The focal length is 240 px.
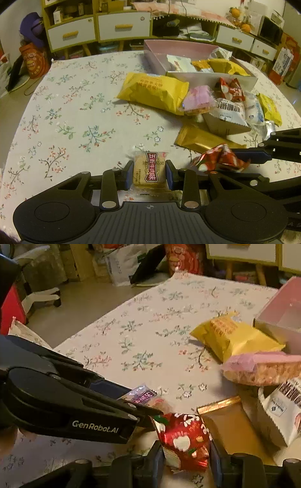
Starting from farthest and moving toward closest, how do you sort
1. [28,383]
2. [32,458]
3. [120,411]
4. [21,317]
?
[21,317], [32,458], [120,411], [28,383]

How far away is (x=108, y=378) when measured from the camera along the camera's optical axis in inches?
12.23

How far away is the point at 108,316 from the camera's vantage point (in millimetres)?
473

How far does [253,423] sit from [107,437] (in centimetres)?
13.4

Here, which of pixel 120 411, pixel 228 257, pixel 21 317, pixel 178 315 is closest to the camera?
pixel 120 411

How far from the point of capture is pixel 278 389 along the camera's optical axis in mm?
173

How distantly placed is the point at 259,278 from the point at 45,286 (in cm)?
197.3

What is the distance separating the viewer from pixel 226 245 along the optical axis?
1.064 metres

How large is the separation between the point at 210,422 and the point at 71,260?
8.238 ft

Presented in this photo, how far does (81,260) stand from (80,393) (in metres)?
2.391

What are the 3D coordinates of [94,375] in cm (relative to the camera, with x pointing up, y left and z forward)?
(-0.8, 5.3, 22.0)

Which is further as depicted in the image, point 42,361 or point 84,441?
point 84,441

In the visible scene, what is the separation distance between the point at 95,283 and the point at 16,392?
213.0 cm

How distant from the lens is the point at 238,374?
0.192 meters

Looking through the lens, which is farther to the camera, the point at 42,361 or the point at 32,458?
the point at 32,458

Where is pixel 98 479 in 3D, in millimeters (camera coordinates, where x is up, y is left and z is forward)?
(-43, 21, 84)

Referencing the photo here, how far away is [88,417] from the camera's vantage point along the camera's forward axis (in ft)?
0.430

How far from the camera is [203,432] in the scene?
5.22 inches

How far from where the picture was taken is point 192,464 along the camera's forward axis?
0.124 metres

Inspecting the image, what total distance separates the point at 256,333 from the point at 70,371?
0.190 meters

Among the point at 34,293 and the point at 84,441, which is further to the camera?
the point at 34,293

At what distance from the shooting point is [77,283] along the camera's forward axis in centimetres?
227.7

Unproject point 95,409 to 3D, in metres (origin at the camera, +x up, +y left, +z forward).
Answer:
(-0.025, 0.033, 0.137)
